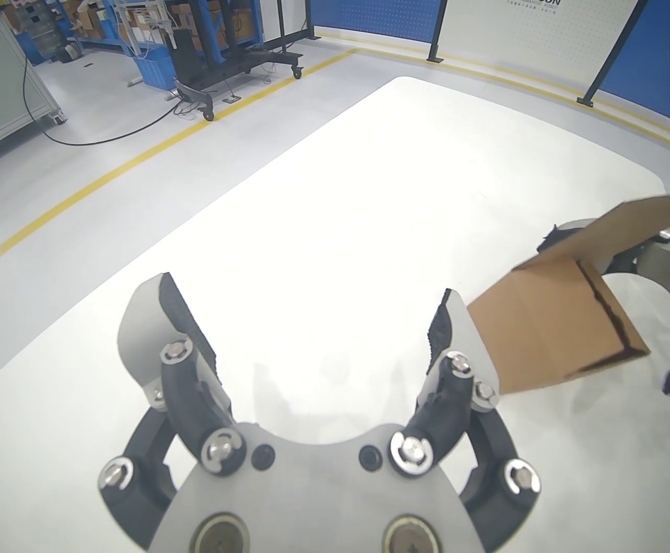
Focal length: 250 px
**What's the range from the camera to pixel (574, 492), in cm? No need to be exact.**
17 centimeters.

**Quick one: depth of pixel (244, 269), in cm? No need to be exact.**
That's 27 centimeters.

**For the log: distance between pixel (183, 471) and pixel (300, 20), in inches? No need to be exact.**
They're about 164 inches apart.

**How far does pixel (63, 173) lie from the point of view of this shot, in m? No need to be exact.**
Somewhere near 1.53 meters.

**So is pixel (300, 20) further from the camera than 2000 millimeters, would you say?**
yes

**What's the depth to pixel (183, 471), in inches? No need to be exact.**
Around 7 inches.

